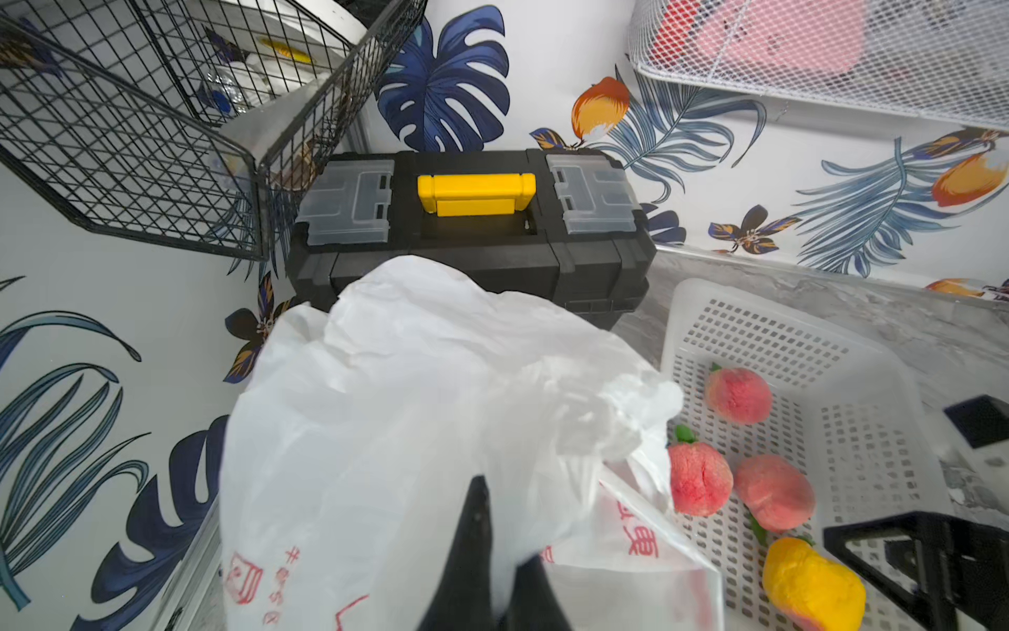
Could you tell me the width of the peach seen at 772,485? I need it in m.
Best guess: 0.068 m.
